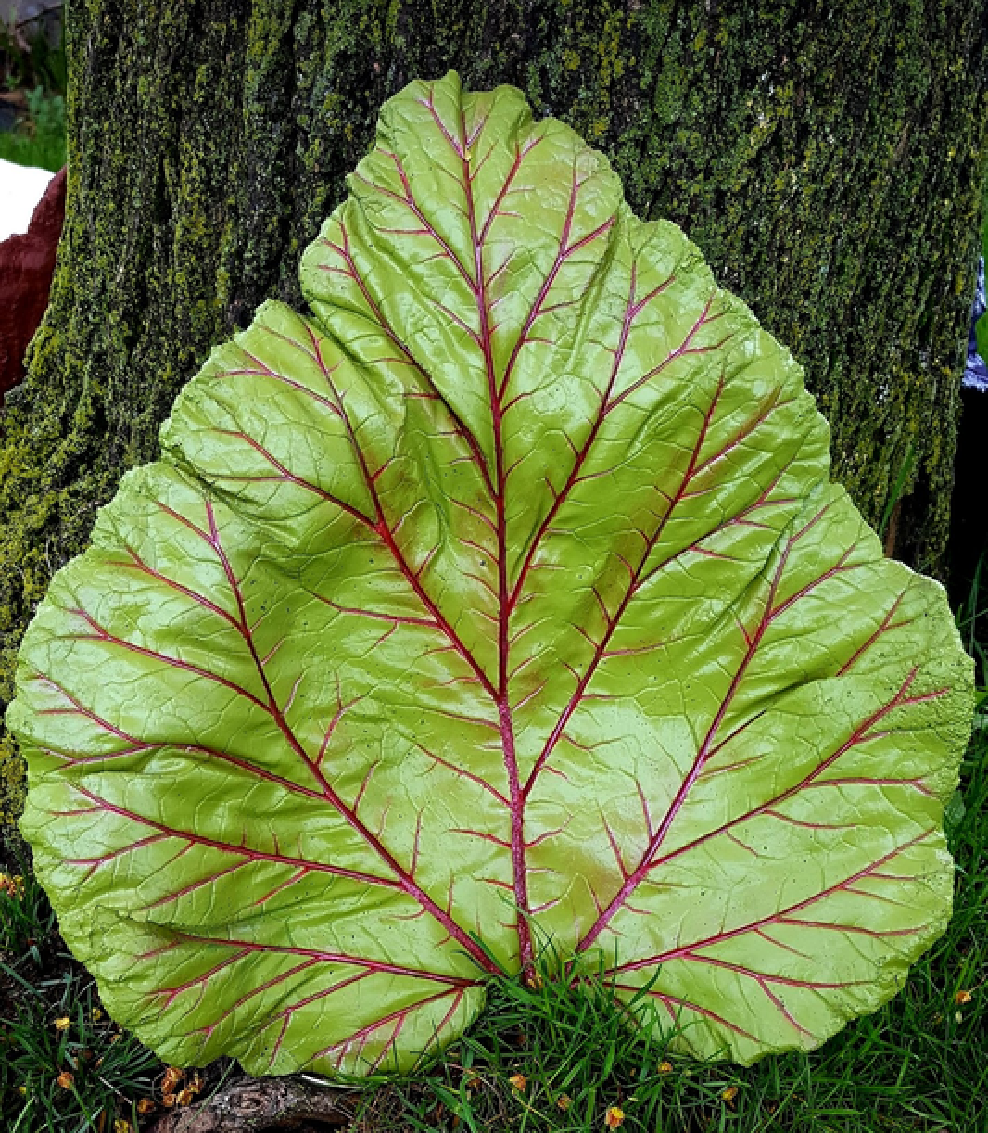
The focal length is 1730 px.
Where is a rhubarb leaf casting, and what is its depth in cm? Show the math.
Location: (492, 646)
Endpoints: (202, 1061), (729, 297)
Apparent span = √((729 − 202)² + (1061 − 297)²) = 928 px
True span ≈ 48.0 cm
Distance from the camera = focal length × true span / apparent span = 1730 × 48.0 / 928 = 89.5 cm
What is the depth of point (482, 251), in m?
0.88
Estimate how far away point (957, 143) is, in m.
1.08
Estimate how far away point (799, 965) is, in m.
0.90
